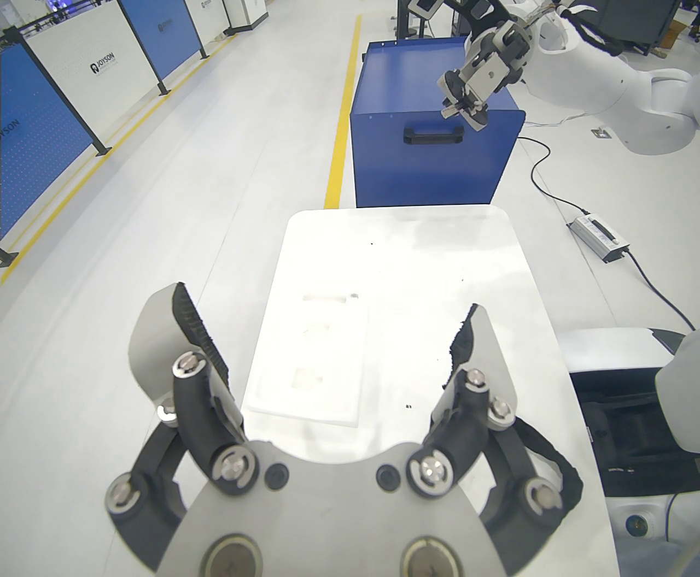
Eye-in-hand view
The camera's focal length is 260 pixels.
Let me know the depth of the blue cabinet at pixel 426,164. around 0.70 meters
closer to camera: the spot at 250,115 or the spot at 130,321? the spot at 130,321
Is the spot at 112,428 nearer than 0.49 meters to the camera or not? no
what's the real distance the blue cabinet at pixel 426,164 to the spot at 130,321 around 1.61 meters
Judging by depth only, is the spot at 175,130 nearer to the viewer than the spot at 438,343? no
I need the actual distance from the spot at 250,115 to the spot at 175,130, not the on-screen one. around 0.83 meters
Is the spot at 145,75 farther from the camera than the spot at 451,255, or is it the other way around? the spot at 145,75
